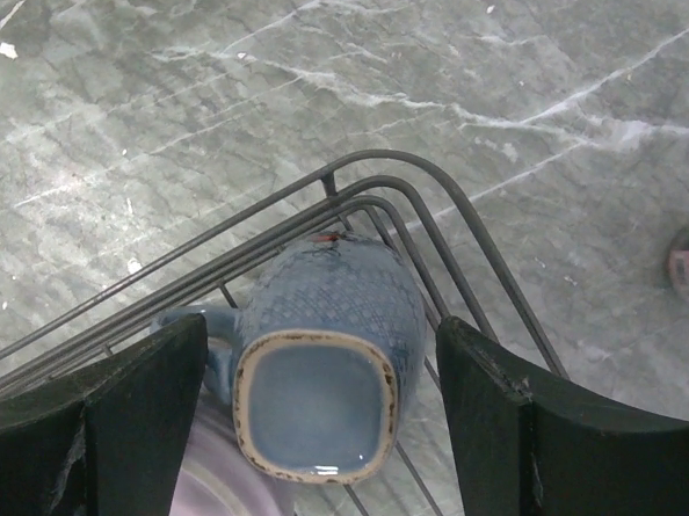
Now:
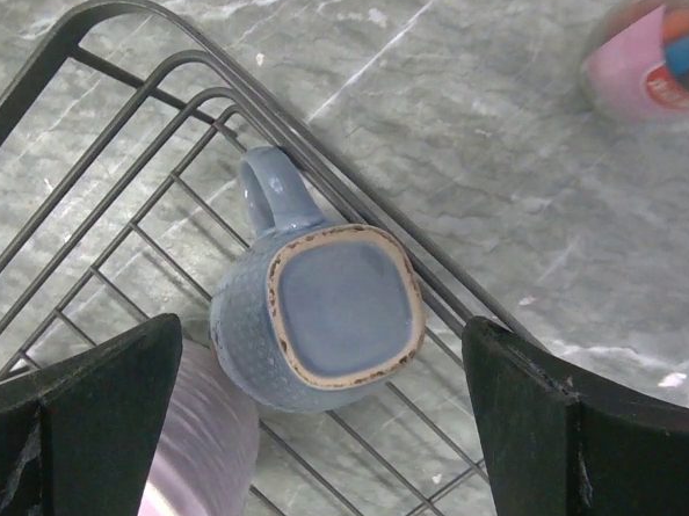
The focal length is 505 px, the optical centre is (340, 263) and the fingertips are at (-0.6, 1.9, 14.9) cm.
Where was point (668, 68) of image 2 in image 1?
out of view
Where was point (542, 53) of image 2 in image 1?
[640, 227]
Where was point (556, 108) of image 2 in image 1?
[638, 277]
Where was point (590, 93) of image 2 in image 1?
[678, 278]
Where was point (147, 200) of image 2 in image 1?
[231, 250]
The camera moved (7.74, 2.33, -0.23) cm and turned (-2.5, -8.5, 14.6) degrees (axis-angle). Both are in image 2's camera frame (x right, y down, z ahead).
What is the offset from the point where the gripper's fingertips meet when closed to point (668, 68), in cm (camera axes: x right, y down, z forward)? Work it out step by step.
Same point in image 1: out of view, so can't triangulate
Depth ≈ 14.6 cm
Right of the camera = (x - centre x) · depth / focal length = (668 - 340) · 14.6 / 505 = 9.5 cm
Down from the camera = (y - centre y) · depth / focal length = (68 - 263) · 14.6 / 505 = -5.6 cm
Offset = (right, down, depth) - fingertips = (9.5, -5.6, 14.6) - (-0.6, 1.9, 14.9) = (10.1, -7.5, -0.3) cm
If I closed now, would that point be between the fingertips? no
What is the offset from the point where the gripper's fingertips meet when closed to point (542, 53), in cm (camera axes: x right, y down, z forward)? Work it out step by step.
Same point in image 1: (640, 227)
Lens distortion: small
Corrected for the turn = (640, 227) rotated by (2.5, 8.5, -14.6) degrees = (729, 106)
Shift in x = 729 - 542 = 187 px
Pixels from centre = 729 - 340 = 389 px
Depth = (focal length · move right - pixels from centre · move ahead) / shift = (505 · 7.74 - 389 · (-0.23)) / 187 = (3908.7 - (-89.47)) / 187 = 3998.17 / 187 = 21.4 cm
Right of the camera = (x - centre x) · depth / focal length = (542 - 340) · 21.4 / 505 = 8.6 cm
Down from the camera = (y - centre y) · depth / focal length = (53 - 263) · 21.4 / 505 = -8.9 cm
Offset = (right, down, depth) - fingertips = (8.6, -8.9, 21.4) - (-0.6, 1.9, 14.9) = (9.2, -10.8, 6.5) cm
If I closed now, would that point be between the fingertips? no
